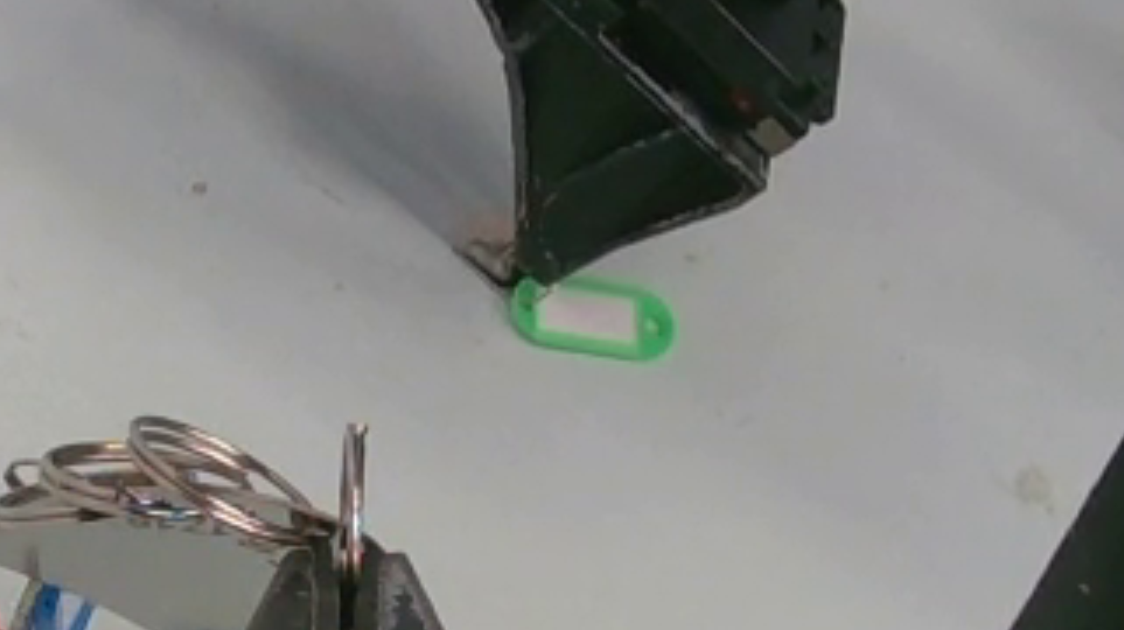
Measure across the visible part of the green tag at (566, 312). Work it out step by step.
Actual size ≈ 5.0 cm
Edges: (508, 303), (674, 331)
Apparent size = sqrt((674 - 508)^2 + (331 - 303)^2) = 168 px
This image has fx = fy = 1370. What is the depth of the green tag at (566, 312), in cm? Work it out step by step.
Distance from the camera = focal length * actual size / apparent size = 1370 * 5.0 / 168 = 40.8 cm
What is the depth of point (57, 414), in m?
0.339
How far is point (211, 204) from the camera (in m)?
0.373
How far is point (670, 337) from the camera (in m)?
0.391
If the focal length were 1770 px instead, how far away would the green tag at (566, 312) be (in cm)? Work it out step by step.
Distance from the camera = focal length * actual size / apparent size = 1770 * 5.0 / 168 = 52.7 cm
